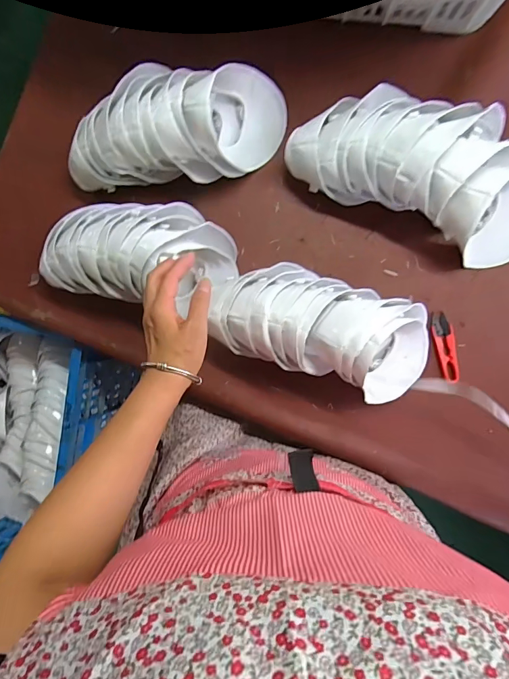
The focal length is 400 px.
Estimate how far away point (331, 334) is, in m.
0.491
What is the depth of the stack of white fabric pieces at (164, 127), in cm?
58.4
